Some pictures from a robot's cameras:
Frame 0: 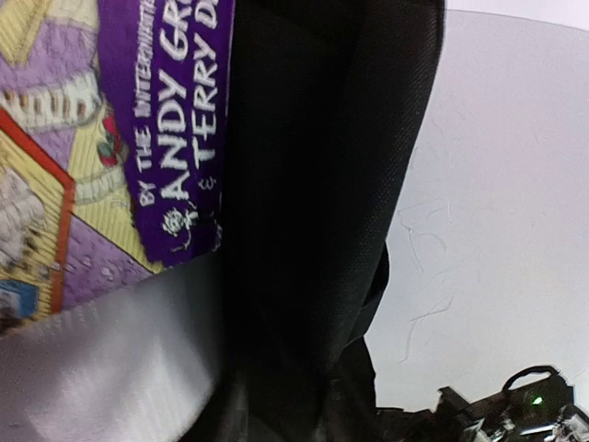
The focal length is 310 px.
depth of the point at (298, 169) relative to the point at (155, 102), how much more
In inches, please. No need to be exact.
1 in.
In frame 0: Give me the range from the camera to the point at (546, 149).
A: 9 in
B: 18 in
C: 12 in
B
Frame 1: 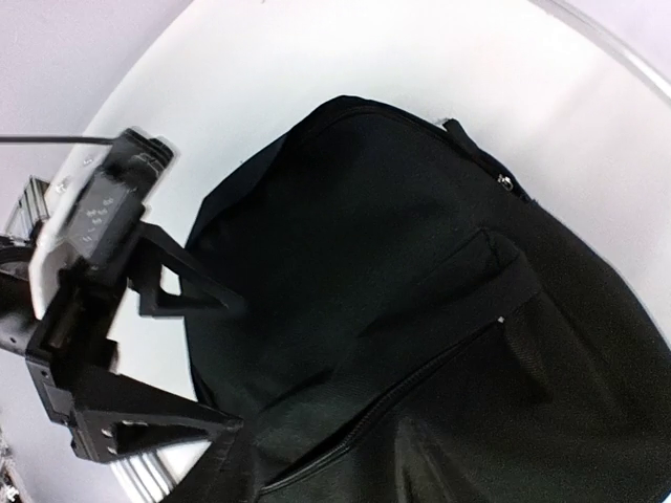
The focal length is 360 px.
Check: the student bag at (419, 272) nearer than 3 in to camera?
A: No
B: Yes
A
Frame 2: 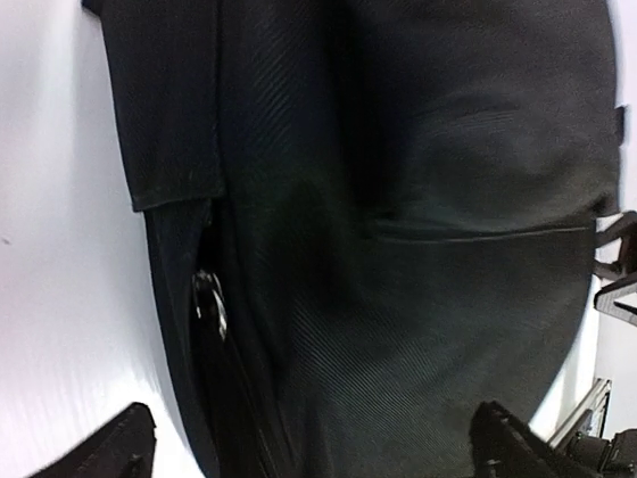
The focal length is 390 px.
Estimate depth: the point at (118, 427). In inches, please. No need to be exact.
3 in.
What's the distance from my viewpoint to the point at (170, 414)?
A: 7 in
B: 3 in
A
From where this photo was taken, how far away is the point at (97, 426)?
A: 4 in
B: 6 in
B
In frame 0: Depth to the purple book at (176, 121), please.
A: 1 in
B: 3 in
B
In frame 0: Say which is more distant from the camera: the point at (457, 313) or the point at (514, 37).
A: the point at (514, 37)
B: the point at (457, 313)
B
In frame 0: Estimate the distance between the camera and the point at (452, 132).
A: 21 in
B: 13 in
A
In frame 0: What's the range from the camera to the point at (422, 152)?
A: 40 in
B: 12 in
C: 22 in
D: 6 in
C
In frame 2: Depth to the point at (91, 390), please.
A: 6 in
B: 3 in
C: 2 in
A
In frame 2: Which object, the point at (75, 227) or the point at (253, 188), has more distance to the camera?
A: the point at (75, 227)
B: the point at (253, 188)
A
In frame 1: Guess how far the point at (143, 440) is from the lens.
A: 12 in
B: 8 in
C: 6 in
C
